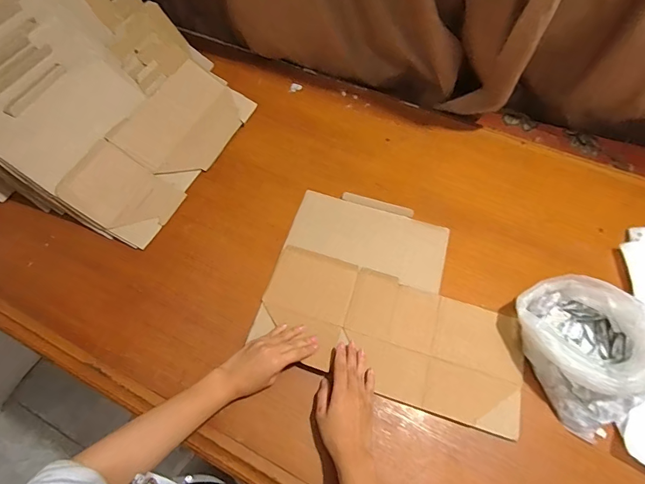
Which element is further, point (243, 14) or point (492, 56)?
point (243, 14)

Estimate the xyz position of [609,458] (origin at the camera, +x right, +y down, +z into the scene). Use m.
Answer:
(0.379, 0.289, 0.570)

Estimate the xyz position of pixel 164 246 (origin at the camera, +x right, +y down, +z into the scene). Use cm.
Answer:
(-28.7, 0.8, 69.2)

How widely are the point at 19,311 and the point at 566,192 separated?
0.976 meters

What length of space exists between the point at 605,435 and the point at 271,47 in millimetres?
956

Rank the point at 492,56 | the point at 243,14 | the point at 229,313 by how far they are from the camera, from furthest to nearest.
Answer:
1. the point at 243,14
2. the point at 492,56
3. the point at 229,313

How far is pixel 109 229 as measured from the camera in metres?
0.683

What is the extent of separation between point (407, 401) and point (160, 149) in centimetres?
62.6

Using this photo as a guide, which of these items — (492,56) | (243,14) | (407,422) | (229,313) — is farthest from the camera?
(243,14)

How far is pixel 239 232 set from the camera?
27.99 inches

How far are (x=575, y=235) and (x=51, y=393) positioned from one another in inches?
61.04

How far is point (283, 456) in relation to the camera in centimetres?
54.7

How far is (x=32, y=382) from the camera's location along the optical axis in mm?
1274

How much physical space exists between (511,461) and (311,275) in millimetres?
373

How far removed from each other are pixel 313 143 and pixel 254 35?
0.330 metres

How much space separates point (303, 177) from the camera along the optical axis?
30.52 inches

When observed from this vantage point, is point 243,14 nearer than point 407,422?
No

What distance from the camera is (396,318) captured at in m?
0.642

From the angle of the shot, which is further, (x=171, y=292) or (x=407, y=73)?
(x=407, y=73)

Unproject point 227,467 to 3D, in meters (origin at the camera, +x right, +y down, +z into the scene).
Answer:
(-0.131, 0.308, 0.533)

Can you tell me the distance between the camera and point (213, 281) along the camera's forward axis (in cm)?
66.6

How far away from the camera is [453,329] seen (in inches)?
25.00

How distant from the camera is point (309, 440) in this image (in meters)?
0.555
